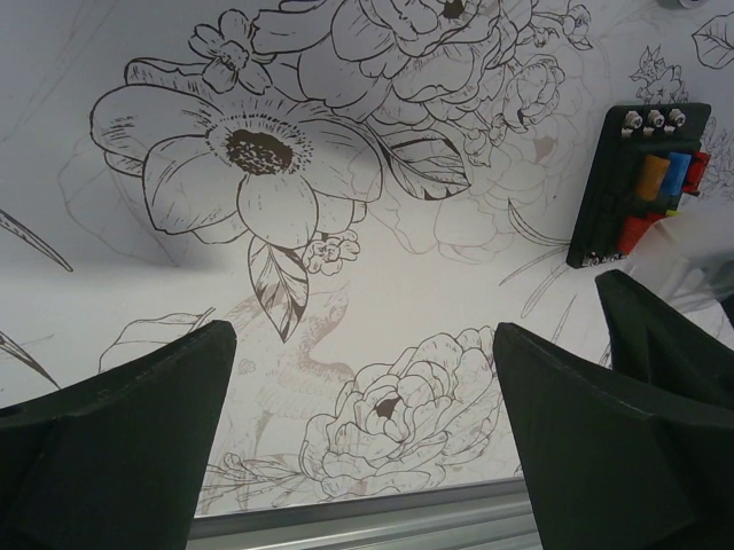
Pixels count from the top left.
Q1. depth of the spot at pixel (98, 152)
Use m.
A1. 0.137 m

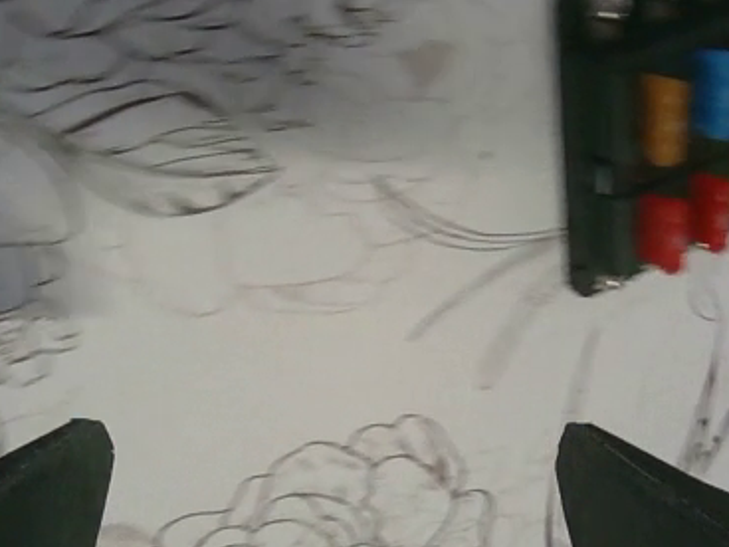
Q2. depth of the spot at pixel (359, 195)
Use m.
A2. 0.185 m

